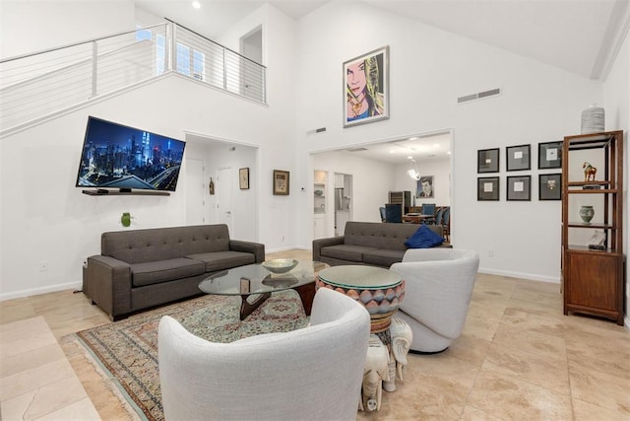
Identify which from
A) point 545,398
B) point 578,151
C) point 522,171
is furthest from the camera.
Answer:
point 522,171

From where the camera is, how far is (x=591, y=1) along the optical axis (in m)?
2.53

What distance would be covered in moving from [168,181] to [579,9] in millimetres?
5458

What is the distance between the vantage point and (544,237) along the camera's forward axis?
4051 mm

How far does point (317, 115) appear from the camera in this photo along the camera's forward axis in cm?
673

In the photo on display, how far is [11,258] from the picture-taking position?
3.39 metres

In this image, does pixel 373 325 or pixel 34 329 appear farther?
pixel 34 329

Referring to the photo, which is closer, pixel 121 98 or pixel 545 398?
pixel 545 398

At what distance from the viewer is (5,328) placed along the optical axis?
8.37 feet

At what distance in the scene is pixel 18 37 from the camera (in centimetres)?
474

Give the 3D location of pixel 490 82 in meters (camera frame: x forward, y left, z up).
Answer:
(4.43, -2.73, 1.99)

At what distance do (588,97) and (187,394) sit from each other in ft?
17.4

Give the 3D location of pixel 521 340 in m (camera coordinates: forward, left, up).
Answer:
(2.26, -1.63, -1.03)

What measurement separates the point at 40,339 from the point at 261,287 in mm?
1850

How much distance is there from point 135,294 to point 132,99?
10.5 ft

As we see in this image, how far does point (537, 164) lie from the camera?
408 cm

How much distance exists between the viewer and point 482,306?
303 centimetres

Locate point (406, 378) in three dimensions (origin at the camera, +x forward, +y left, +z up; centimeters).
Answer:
(178, -57, -104)

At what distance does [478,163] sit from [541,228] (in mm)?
1279

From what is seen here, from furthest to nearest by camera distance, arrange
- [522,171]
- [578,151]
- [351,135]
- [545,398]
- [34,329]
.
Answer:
[351,135] > [522,171] > [578,151] > [34,329] > [545,398]

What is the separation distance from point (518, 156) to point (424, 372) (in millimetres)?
3774

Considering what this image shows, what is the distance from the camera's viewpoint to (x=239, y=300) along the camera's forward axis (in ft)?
10.4
